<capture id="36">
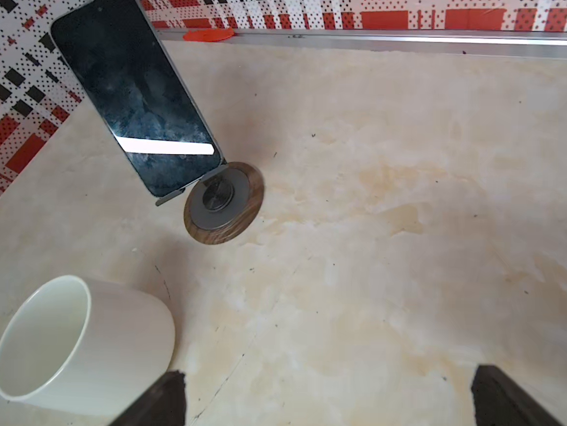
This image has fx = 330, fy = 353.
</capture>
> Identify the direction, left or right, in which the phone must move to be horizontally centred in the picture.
Right
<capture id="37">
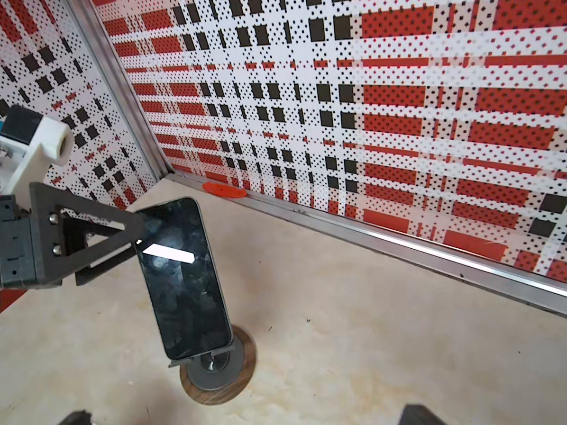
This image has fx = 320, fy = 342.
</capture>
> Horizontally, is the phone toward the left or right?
Left
